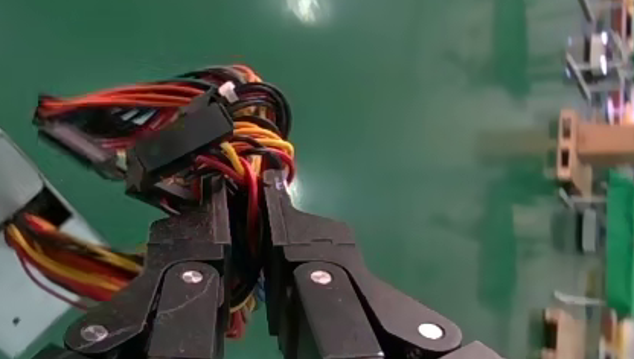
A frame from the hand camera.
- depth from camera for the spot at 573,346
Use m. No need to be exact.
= 5.2
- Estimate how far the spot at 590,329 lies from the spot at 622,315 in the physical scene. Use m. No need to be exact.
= 0.3
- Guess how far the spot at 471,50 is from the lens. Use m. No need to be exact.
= 3.6
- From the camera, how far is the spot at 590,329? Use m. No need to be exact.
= 5.5
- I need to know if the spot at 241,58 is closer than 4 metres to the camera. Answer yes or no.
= Yes.
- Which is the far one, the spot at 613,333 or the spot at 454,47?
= spot at 613,333
